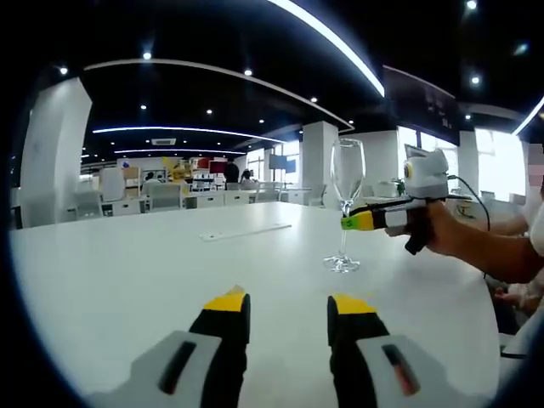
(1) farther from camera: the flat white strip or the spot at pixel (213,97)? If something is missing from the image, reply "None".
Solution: spot at pixel (213,97)
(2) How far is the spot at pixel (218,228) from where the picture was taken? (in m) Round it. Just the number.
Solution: 0.6
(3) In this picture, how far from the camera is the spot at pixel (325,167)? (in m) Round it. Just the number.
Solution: 4.4
